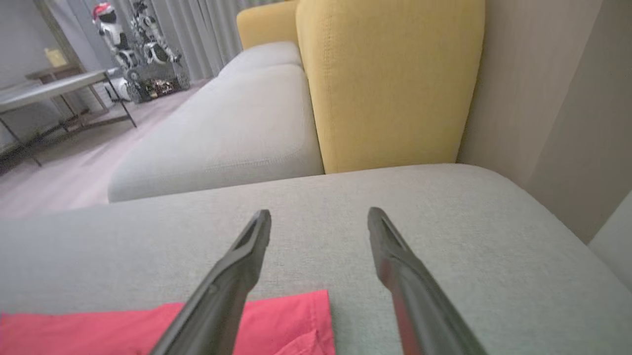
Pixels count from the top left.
range to point (425, 229): 29 cm.
estimated depth of point (562, 78): 31 cm.
direct distance point (377, 147)–point (425, 229): 26 cm.
point (79, 109) camera depth: 250 cm.
point (377, 147) depth from viewpoint: 51 cm.
